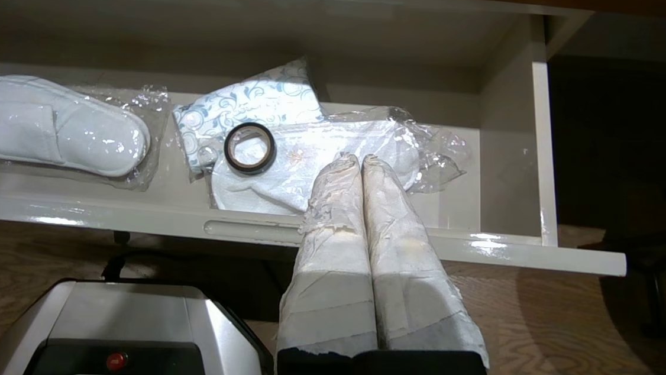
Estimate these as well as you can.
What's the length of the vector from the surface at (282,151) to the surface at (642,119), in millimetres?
roughly 1062 millimetres
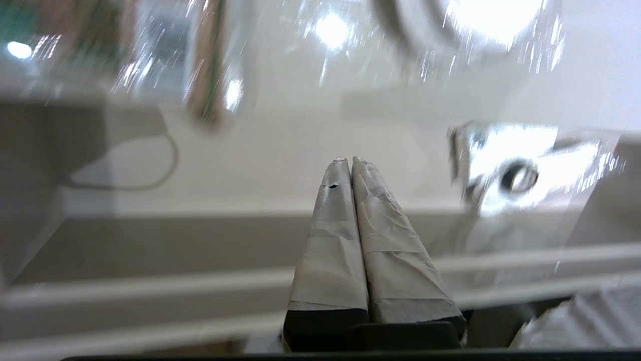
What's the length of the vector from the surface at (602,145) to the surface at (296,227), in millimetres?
roughly 676 millimetres
